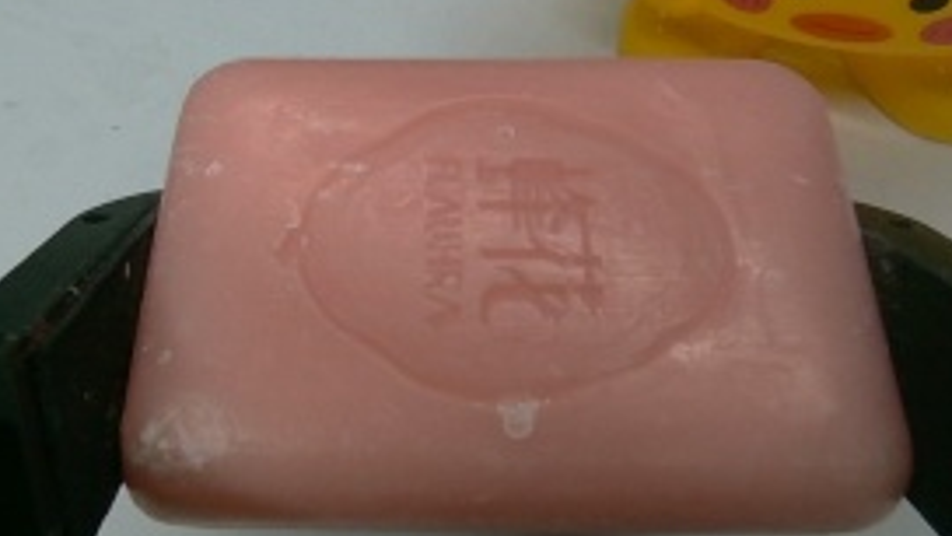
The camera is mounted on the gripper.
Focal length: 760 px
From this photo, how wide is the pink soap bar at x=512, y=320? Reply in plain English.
About 5 centimetres.

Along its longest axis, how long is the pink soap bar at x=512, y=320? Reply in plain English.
Around 7 centimetres, longest side.

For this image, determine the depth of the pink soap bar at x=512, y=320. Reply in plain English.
About 7 centimetres.

